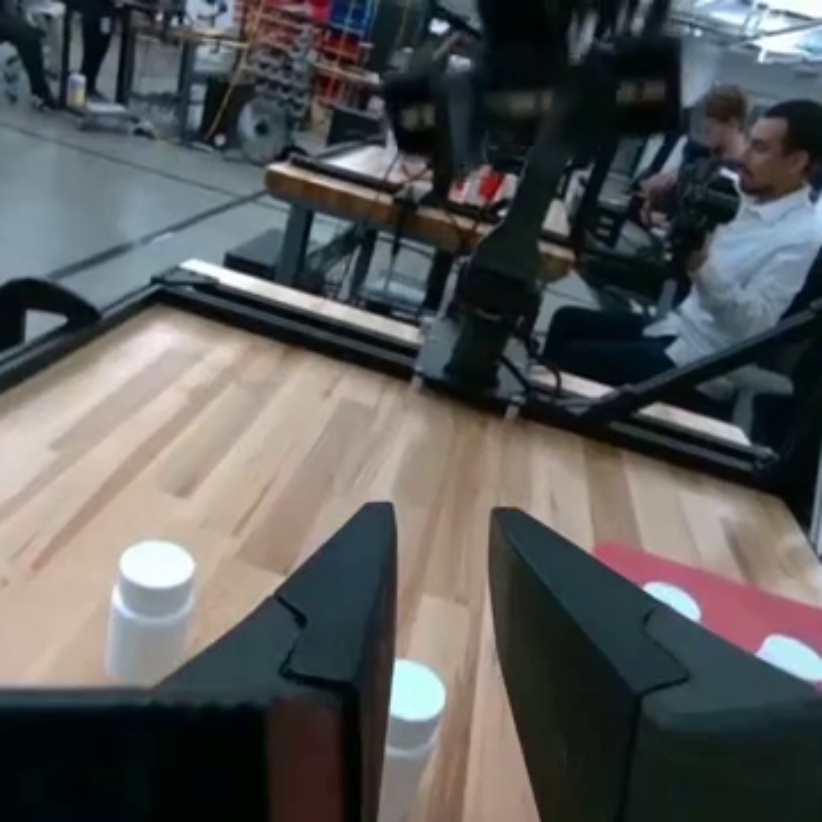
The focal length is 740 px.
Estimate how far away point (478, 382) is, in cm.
80.5
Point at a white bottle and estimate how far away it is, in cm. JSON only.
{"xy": [142, 642], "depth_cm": 36.0}
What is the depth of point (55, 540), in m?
0.459
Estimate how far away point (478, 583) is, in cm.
53.1
